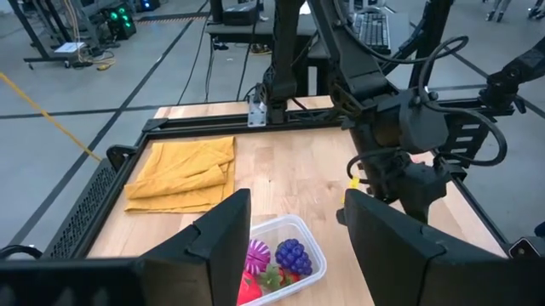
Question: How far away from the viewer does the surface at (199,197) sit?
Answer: About 586 mm

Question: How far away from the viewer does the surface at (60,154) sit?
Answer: About 2237 mm

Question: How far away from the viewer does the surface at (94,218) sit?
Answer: About 546 mm

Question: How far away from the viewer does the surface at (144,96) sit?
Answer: About 2947 mm

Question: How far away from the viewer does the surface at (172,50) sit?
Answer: About 4037 mm

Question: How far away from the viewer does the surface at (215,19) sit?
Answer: About 1121 mm

